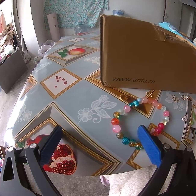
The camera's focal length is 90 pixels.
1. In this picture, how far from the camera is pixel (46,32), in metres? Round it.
1.35 m
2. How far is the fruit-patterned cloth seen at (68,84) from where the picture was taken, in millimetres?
168 mm
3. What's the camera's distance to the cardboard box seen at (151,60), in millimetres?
108 mm
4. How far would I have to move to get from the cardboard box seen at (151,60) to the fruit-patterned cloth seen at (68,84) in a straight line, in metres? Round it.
0.15 m
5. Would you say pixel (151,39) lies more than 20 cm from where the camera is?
no
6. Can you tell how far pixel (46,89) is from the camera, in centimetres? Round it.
16 cm
